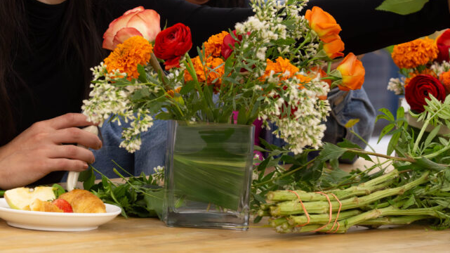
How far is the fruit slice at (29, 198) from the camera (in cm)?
195.7
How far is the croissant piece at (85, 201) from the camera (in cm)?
193.7
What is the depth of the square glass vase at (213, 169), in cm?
189.6
